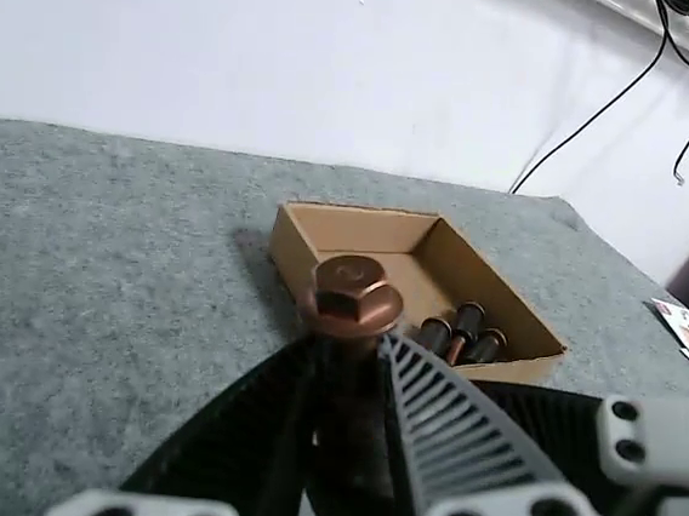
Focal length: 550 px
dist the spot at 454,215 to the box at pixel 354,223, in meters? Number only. 0.210
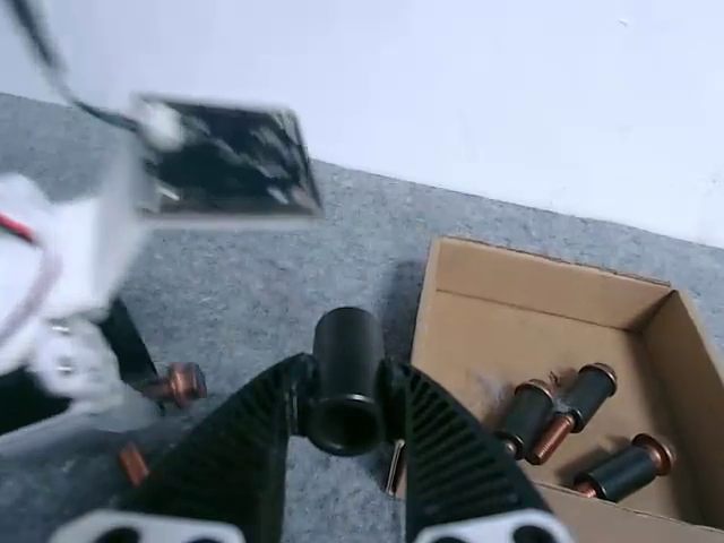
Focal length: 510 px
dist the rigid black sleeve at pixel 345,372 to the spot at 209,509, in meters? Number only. 0.046
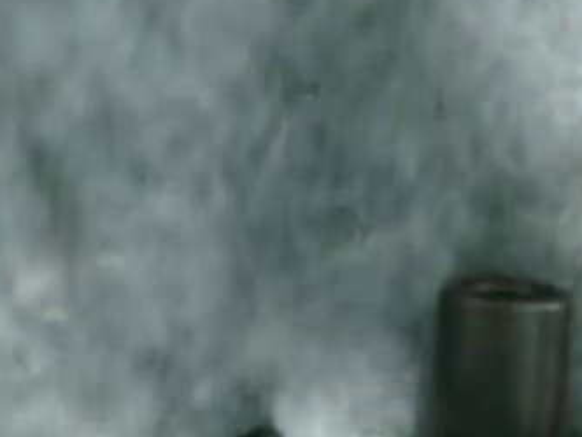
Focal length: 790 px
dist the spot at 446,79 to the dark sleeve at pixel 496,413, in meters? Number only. 0.044
